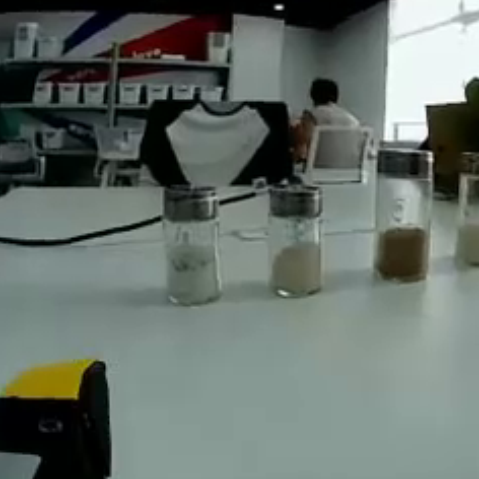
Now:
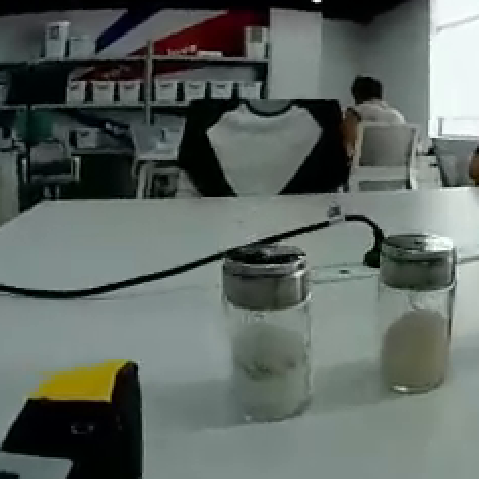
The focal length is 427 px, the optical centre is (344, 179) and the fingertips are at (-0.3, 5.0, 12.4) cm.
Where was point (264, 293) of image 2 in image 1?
[187, 211]
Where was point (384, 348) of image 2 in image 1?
[274, 267]
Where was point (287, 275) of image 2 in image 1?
[202, 197]
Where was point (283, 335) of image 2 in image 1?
[199, 247]
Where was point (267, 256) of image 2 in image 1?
[191, 190]
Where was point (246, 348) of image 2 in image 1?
[173, 253]
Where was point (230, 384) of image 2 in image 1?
[164, 290]
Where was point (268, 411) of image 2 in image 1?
[185, 297]
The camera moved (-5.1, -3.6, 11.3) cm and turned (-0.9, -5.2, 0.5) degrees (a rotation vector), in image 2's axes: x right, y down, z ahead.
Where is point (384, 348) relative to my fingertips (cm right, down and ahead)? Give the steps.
In image 1: (274, 267)
Lens distortion: too large to triangulate
Estimated depth: about 23.5 cm
Right of the camera: about 2.3 cm
Down from the camera: about 9.9 cm
Offset = (right, down, depth) - fingertips = (2.3, 9.9, 23.5) - (-0.3, 5.0, 12.4) = (2.6, 4.9, 11.1) cm
Would the fingertips close on that exact spot? no
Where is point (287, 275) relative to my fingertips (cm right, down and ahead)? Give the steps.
In image 1: (202, 197)
Lens distortion: small
With the camera's turn undone = (202, 197) rotated by (0.9, 5.2, -0.5) degrees = (244, 191)
Parallax in y = 191 - 275 = -84 px
Pixels from centre = 191 - 179 = 12 px
Depth = (focal length * move down - pixels from centre * move ahead) / parallax = (427 * (-3.6) - 12 * 11.3) / (-84) = (-1537.2 - 135.6) / (-84) = -1672.8 / (-84) = 19.9 cm
Right of the camera: about -2.8 cm
Down from the camera: about 4.6 cm
Offset = (right, down, depth) - fingertips = (-2.8, 4.6, 19.9) - (-0.3, 5.0, 12.4) = (-2.5, -0.4, 7.5) cm
Would the fingertips close on that exact spot? no
